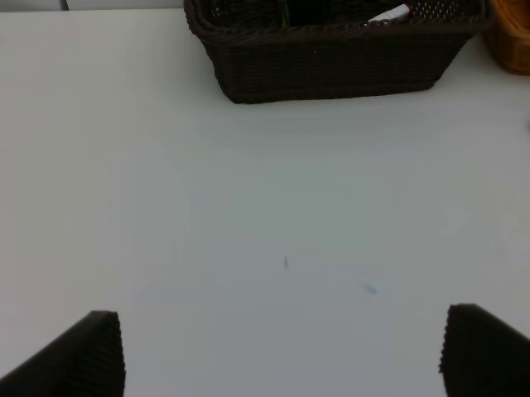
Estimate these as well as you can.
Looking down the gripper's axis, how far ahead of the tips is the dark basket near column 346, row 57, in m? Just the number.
0.400

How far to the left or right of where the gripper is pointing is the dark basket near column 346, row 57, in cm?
right: 7.3

